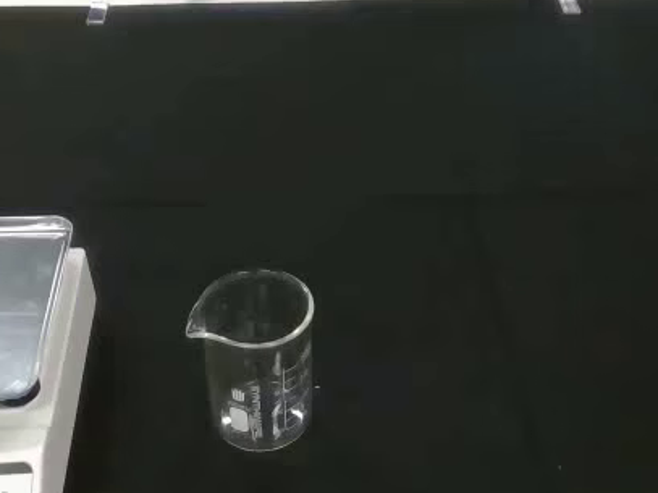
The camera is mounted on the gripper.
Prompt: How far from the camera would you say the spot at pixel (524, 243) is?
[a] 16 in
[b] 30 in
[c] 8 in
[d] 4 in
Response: b

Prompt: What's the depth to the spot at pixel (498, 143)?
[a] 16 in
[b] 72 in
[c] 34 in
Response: c

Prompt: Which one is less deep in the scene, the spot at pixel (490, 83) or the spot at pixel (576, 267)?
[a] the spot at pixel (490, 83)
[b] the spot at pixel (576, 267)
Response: b

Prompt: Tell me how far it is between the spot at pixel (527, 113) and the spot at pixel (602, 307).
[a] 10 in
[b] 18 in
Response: a

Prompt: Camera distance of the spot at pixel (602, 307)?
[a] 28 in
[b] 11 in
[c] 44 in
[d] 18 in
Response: a

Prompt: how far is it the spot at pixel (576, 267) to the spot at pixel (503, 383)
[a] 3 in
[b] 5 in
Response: b

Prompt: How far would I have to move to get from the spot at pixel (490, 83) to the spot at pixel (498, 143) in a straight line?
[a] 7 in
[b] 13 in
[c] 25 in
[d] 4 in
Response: d

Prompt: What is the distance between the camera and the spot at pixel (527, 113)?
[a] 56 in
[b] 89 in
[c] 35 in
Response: c

